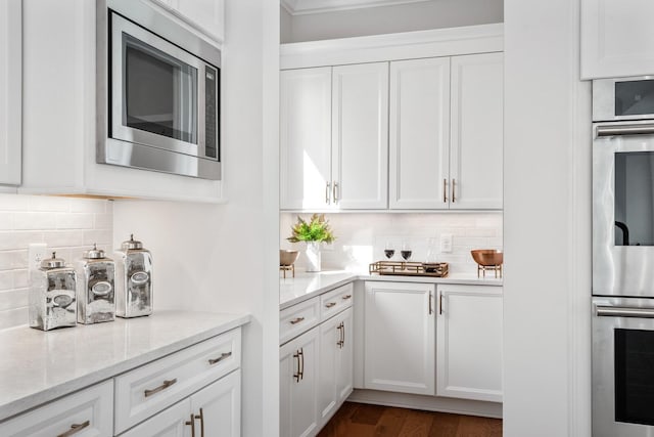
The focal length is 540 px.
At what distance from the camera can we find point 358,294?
12.1 ft

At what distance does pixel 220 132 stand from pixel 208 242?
423 millimetres

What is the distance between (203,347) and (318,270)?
2238 mm

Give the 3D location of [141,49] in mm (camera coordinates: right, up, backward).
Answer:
(-559, 508, -1636)

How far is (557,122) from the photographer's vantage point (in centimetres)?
213

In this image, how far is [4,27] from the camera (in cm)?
140

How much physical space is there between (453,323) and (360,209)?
3.22 feet

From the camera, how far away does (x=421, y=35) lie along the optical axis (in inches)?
141

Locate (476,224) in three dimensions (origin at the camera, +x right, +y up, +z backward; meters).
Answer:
(1.07, -0.04, -3.89)

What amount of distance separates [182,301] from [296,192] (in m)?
1.90

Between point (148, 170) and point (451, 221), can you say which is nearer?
point (148, 170)

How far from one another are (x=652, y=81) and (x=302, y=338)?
1.88 m

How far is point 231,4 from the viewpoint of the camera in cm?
210

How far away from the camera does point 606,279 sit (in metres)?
2.06

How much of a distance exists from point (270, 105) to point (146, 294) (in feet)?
2.75

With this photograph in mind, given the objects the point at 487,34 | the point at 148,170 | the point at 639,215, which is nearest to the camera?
the point at 148,170

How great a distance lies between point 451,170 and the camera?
3.56 m

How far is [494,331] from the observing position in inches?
133

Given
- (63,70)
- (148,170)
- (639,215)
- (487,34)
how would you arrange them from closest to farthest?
(63,70) → (148,170) → (639,215) → (487,34)

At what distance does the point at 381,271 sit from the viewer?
12.2 ft

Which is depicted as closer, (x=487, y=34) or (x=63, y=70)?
(x=63, y=70)

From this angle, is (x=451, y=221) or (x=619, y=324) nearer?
(x=619, y=324)

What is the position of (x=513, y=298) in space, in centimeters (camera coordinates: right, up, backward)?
(75, -32, -219)
